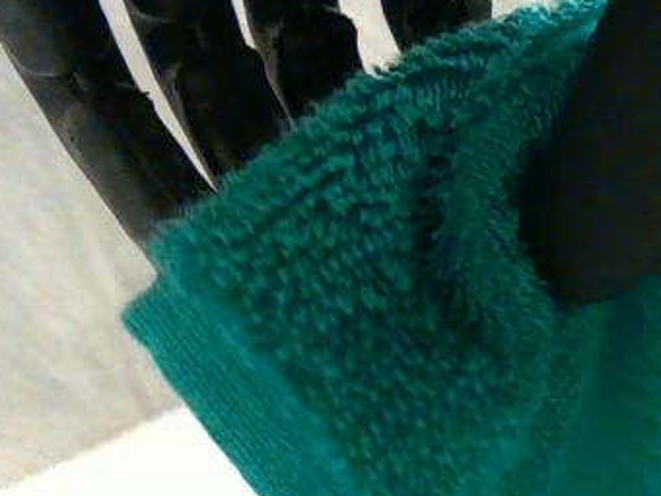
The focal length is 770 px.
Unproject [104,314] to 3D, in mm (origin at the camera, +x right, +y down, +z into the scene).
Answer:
(-173, 52, 600)

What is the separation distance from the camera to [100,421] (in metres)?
0.603

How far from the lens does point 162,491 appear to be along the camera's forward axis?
49.4cm

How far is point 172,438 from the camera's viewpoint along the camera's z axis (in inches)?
22.74

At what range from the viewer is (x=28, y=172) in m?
0.572

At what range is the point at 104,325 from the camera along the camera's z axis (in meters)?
0.601

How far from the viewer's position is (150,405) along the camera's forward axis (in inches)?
24.49

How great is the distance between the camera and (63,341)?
588mm

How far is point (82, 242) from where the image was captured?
590 mm

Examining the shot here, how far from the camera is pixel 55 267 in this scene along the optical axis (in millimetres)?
583

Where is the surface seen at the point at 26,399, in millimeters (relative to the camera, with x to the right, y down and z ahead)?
(-225, 113, 578)

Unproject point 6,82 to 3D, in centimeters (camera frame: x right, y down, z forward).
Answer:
(-22.4, -11.4, 56.2)
